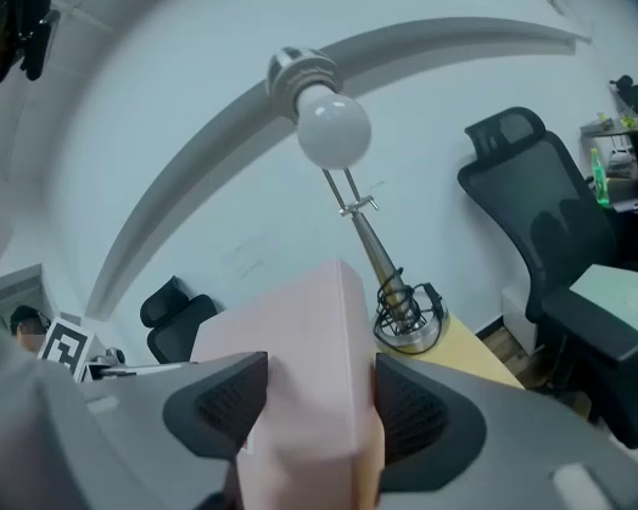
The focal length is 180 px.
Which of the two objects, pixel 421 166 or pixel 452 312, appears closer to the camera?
pixel 421 166

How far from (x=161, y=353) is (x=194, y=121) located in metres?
1.113

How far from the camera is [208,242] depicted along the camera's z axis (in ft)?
2.478

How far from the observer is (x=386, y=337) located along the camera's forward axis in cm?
28.4

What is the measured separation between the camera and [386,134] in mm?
619

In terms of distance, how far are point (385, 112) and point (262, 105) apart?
46.7cm

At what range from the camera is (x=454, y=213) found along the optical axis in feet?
2.154

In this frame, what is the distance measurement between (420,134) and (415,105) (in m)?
0.130

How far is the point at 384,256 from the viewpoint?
28.3cm

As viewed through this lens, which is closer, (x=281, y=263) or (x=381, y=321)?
(x=381, y=321)

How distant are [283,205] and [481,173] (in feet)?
2.460

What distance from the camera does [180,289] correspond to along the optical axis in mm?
812

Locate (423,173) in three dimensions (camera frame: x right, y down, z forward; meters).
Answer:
(0.404, -0.323, 0.638)

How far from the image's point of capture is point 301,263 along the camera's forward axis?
0.746 m

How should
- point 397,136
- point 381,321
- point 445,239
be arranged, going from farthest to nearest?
point 445,239
point 397,136
point 381,321

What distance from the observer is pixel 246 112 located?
1.881ft

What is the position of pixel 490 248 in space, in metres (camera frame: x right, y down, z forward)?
(0.784, -0.040, 0.667)

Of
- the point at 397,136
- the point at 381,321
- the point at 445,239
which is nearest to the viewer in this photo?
the point at 381,321

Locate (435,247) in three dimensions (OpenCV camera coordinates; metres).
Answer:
(0.482, -0.035, 0.692)

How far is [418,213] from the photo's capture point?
67.1cm

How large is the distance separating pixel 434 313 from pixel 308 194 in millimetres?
584

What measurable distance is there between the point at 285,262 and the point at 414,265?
536 millimetres

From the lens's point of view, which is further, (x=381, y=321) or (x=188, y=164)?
(x=188, y=164)
